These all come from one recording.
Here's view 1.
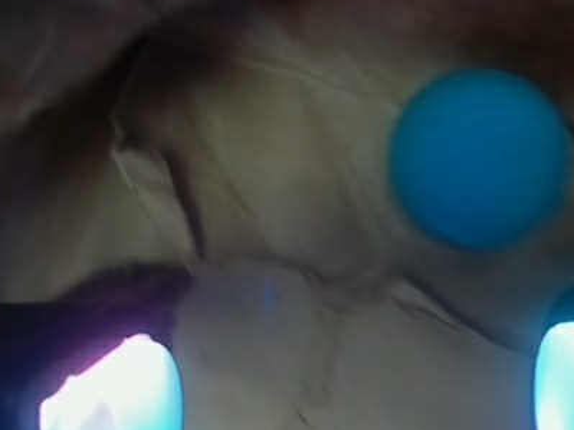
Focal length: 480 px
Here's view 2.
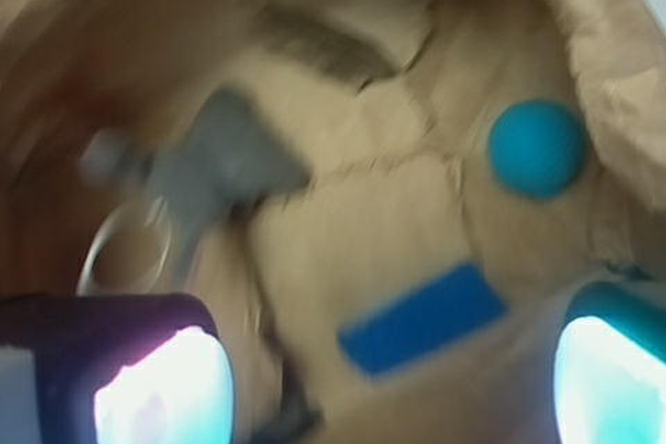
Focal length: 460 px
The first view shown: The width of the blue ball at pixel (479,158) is forty millimetres.
